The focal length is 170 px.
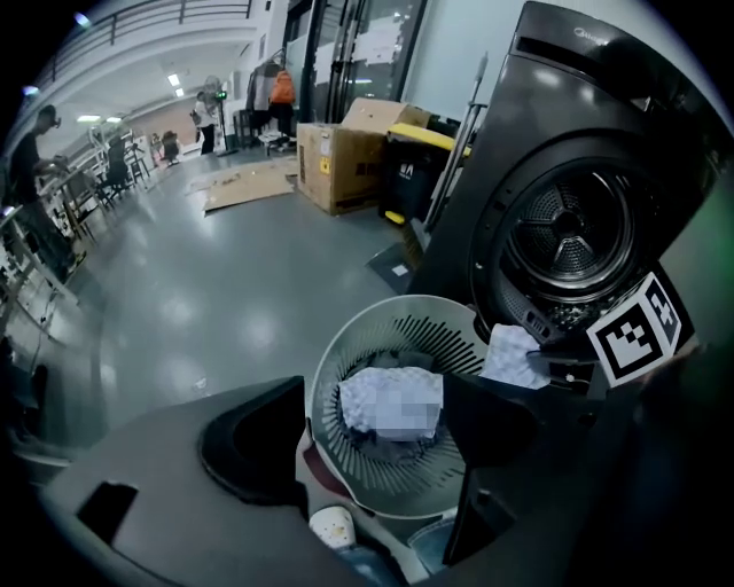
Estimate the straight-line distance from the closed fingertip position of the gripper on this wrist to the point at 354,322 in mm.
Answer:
158

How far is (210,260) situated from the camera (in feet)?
2.03

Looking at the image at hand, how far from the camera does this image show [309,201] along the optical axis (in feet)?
3.44

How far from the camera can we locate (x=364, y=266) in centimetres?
75.6

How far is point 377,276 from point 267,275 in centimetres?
45.2

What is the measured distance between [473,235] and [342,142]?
0.81 m

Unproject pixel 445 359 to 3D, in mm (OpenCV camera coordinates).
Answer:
(192, 174, 408)

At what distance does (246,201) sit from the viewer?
0.96 meters

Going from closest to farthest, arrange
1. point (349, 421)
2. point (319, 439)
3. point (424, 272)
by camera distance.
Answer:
point (319, 439), point (349, 421), point (424, 272)

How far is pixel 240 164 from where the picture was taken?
58.59 inches

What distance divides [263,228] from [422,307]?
2.944 ft

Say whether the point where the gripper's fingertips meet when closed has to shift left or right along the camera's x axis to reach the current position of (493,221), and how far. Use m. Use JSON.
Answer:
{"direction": "right", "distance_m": 0.202}

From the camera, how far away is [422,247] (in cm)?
65.6

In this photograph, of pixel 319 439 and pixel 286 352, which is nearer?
pixel 319 439

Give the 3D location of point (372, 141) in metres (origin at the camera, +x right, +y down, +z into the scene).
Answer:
(0.009, -0.809, 0.763)

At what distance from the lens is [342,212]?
1.00 meters

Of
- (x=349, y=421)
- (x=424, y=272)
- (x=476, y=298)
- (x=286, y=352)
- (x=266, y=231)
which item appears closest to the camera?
(x=349, y=421)

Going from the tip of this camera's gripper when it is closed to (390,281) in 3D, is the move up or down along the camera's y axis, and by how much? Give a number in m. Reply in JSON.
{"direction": "up", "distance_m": 0.096}

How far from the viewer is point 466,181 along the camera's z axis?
0.798 feet

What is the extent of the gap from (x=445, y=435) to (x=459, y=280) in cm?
36.9

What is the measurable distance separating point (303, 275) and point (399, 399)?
559 millimetres

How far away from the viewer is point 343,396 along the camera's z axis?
13.79 inches

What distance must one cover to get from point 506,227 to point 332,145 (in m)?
0.84

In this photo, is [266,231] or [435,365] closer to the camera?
[435,365]

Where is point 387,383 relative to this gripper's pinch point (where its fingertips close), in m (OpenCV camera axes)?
(0.024, 0.125, 0.204)

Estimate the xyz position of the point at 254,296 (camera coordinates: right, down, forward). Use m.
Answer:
(-0.425, 0.017, 0.565)

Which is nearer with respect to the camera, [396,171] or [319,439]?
[319,439]
